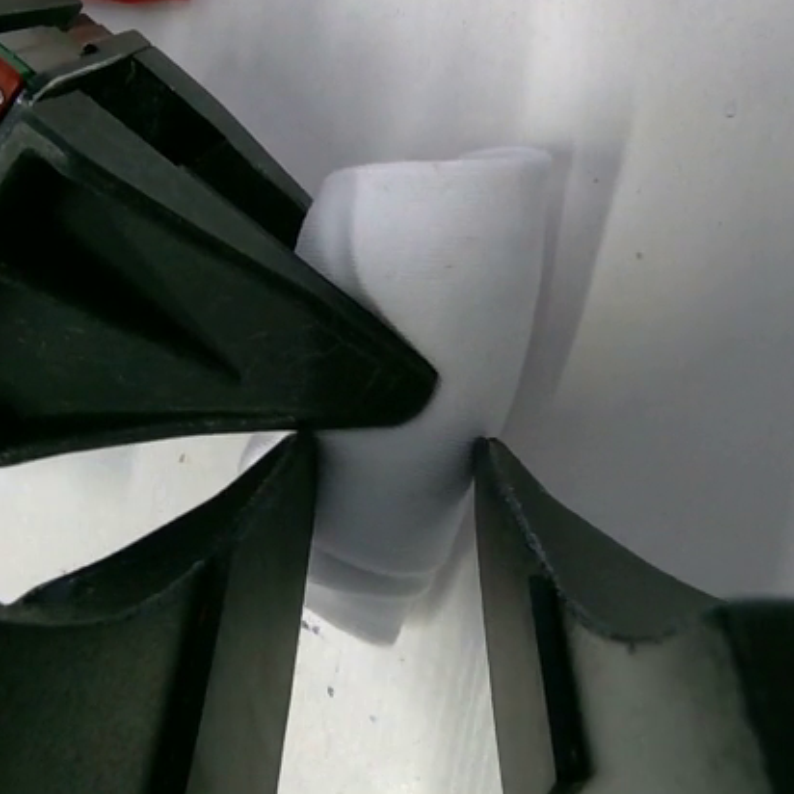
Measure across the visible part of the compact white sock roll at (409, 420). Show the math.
Actual size: about 9.6 cm
Edges: (396, 635), (426, 162)
Apparent size = sqrt((426 - 396)^2 + (635 - 162)^2) = 474 px
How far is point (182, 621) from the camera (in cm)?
6.8
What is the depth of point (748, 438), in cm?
13.9
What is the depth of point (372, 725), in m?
0.178
